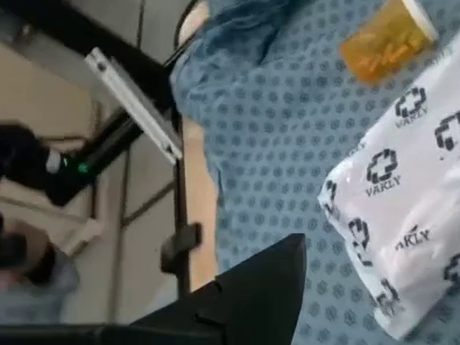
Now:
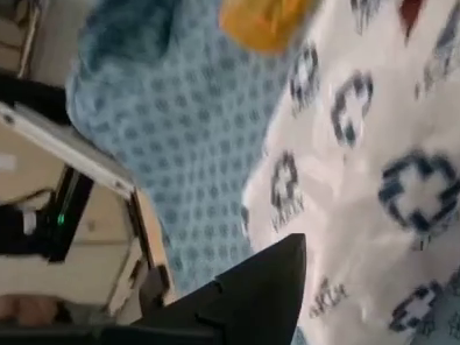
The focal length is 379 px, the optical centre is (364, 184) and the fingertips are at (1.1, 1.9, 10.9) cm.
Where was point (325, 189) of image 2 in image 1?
[422, 174]
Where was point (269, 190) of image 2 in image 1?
[364, 171]
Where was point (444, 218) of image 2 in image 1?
out of view
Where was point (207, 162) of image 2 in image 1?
[278, 149]
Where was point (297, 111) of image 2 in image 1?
[401, 124]
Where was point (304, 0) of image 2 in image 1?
[404, 56]
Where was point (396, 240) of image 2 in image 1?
out of view
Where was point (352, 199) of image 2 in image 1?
[448, 180]
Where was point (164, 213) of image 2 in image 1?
[226, 179]
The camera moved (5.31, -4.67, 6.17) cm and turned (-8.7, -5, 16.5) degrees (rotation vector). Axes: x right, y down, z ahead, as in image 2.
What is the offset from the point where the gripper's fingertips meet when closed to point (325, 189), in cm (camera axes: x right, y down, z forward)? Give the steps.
In image 1: (422, 174)
Lens distortion: small
With the camera's turn undone = (422, 174) rotated by (8.7, 5, -16.5) degrees = (444, 94)
Parallax in x = 444 − 325 = 119 px
Pixels from centre = 444 − 364 = 80 px
Depth = (focal length × move right − pixels from centre × move ahead) / parallax = (379 × 5.31 − 80 × 6.17) / 119 = (2012.49 − 493.6) / 119 = 1518.89 / 119 = 12.8 cm
Right of the camera = (x − centre x) × depth / focal length = (325 − 364) × 12.8 / 379 = -1.3 cm
Down from the camera = (y − centre y) × depth / focal length = (189 − 184) × 12.8 / 379 = 0.2 cm
From the fingertips = (right, down, depth) − fingertips = (-1.3, 0.2, 12.8) − (1.1, 1.9, 10.9) = (-2.4, -1.7, 1.9) cm
Would the fingertips close on that exact spot? no
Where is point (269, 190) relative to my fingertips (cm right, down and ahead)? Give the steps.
In image 1: (364, 171)
Lens distortion: small
With the camera's turn undone = (364, 171) rotated by (8.7, 5, -16.5) degrees = (385, 109)
Parallax in x = 385 − 269 = 116 px
Pixels from centre = 385 − 364 = 21 px
Depth = (focal length × move right − pixels from centre × move ahead) / parallax = (379 × 5.31 − 21 × 6.17) / 116 = (2012.49 − 129.57) / 116 = 1882.92 / 116 = 16.2 cm
Right of the camera = (x − centre x) × depth / focal length = (269 − 364) × 16.2 / 379 = -4.1 cm
Down from the camera = (y − centre y) × depth / focal length = (190 − 184) × 16.2 / 379 = 0.3 cm
From the fingertips = (right, down, depth) − fingertips = (-4.1, 0.3, 16.2) − (1.1, 1.9, 10.9) = (-5.2, -1.6, 5.3) cm
Would the fingertips close on that exact spot? no
